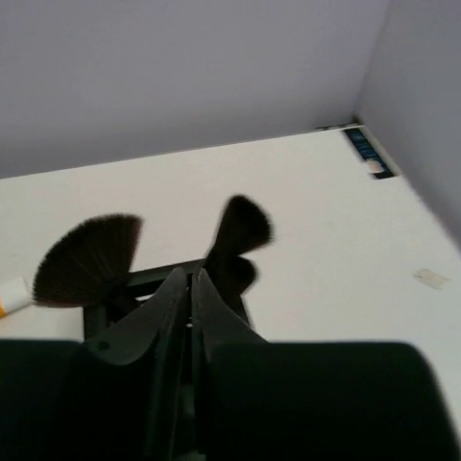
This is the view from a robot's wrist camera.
| required lateral move for the fan brush at (87,260) | Left. |
| estimated depth of the fan brush at (87,260) | 23.5 cm. |
| fingertip-to-rounder brush at (243,230) lateral offset | Right: 2.9 cm. |
| the rounder brush at (243,230) distance to camera | 22.9 cm. |
